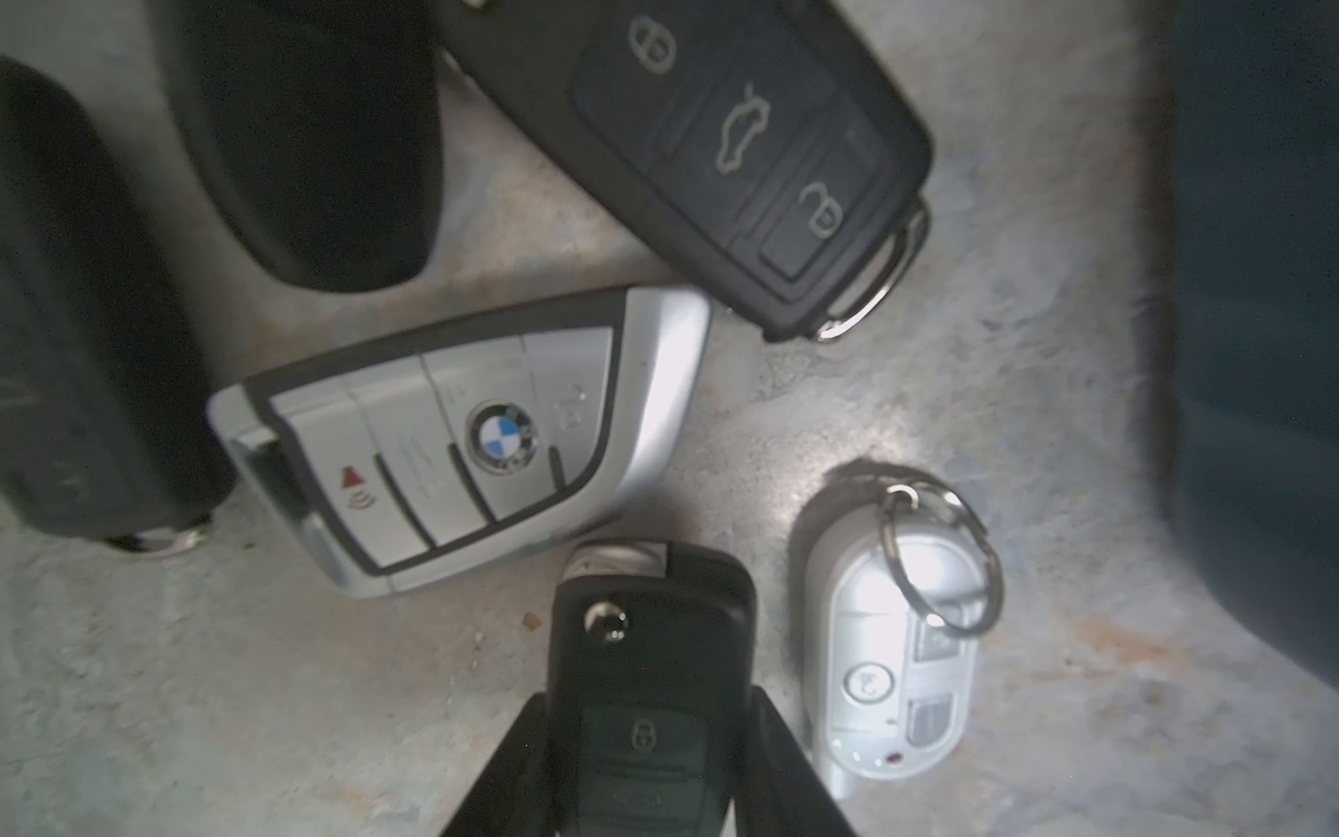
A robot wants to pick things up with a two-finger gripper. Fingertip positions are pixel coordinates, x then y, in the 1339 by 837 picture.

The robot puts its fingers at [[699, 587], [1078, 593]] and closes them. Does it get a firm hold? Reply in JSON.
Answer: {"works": true}

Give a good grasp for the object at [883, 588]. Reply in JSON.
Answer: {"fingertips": [[741, 658], [1008, 664]]}

